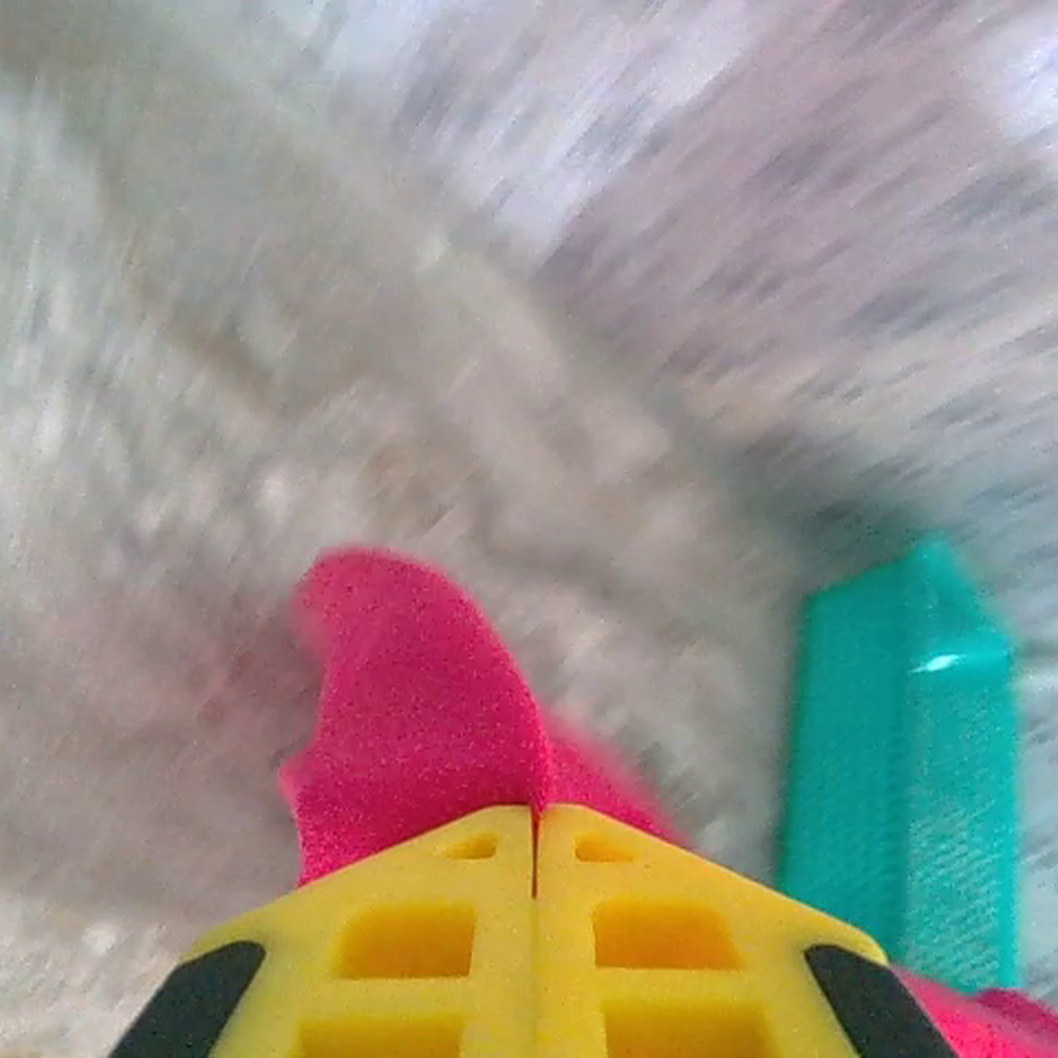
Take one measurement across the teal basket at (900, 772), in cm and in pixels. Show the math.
True size ~ 27.4 cm
Edge pixels: (898, 560), (898, 962)
Size in the image = 962 - 560 = 402 px
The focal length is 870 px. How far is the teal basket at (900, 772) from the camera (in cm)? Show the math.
Distance from the camera = focal length * true size / size in the image = 870 * 27.4 / 402 = 59.3 cm
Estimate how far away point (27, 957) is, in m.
0.269
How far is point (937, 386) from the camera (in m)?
0.527
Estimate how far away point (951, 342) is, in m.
0.487
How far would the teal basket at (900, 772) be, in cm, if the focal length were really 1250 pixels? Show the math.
Distance from the camera = focal length * true size / size in the image = 1250 * 27.4 / 402 = 85.2 cm
